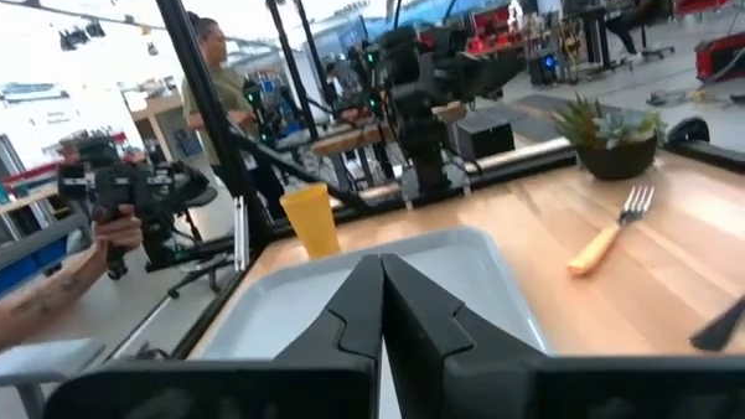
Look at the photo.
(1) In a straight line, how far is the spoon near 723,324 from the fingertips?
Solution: 357 mm
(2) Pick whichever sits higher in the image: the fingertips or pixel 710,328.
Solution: the fingertips
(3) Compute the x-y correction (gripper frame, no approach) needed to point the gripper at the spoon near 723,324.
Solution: 283 mm to the right; 141 mm down
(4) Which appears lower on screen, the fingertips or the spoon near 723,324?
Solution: the spoon near 723,324
